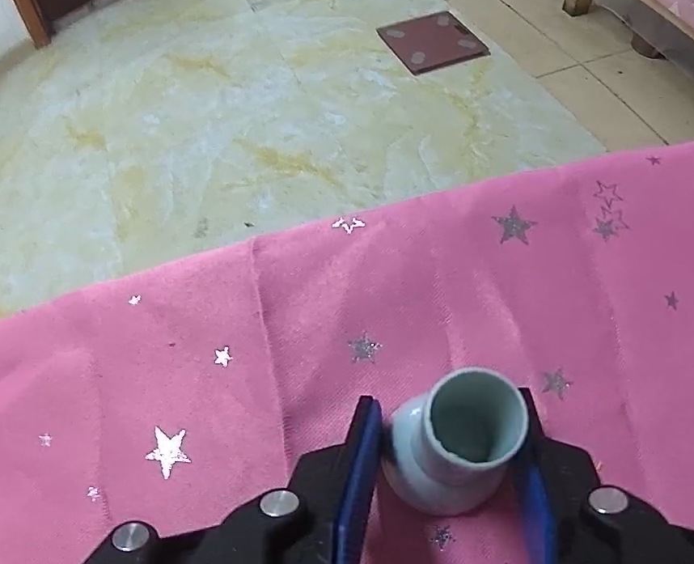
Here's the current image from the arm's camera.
the spot at (556,494) depth (from camera) - 3.1 inches
more distant: the spot at (414,511) or the spot at (616,121) - the spot at (616,121)
depth of the spot at (155,130) - 51.4 inches
